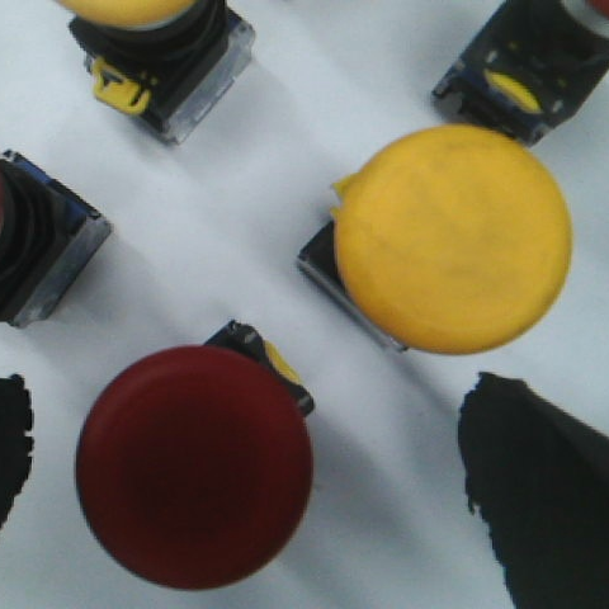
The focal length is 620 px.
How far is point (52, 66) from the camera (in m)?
0.18
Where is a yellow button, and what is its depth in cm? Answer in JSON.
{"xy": [453, 221], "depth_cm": 10.1}
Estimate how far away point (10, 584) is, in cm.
17.3
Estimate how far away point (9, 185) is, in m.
0.12
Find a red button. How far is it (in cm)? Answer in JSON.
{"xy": [196, 463], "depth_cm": 9.9}
